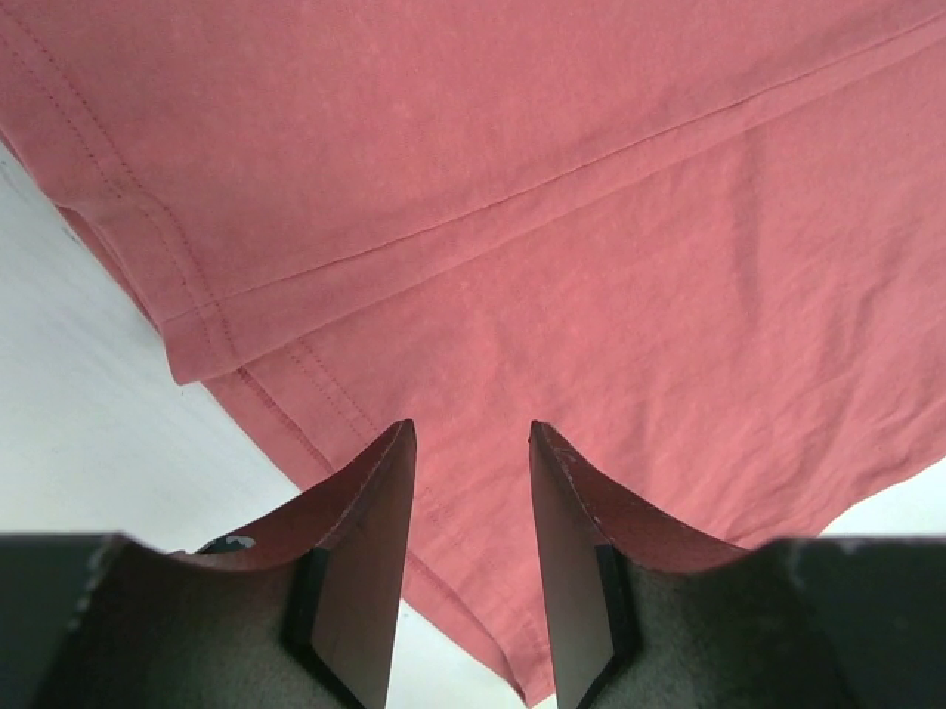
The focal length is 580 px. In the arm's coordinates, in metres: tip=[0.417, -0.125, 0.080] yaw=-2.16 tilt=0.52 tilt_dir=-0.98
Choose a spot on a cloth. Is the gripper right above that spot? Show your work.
Cloth: at (642, 228)
Spot straight below the gripper: (437, 349)
Error right in the image ~ 0.072 m
Error up in the image ~ 0.040 m
Image right, in the arm's axes = (cos(yaw), sin(yaw)) = (cos(-2.16), sin(-2.16)) = (-0.556, -0.831)
Image up, in the arm's axes = (-sin(yaw), cos(yaw)) = (0.831, -0.556)
Move = error right * image right + error up * image up = 0.072 * (-0.556, -0.831) + 0.040 * (0.831, -0.556) = (-0.007, -0.082) m
New position = tip + move = (0.417, -0.125) + (-0.007, -0.082) = (0.410, -0.207) m
Length of the move = sqrt((-0.007)**2 + (-0.082)**2) = 0.082 m
Lined up (within 0.02 m)? 0.082 >= 0.02, so no
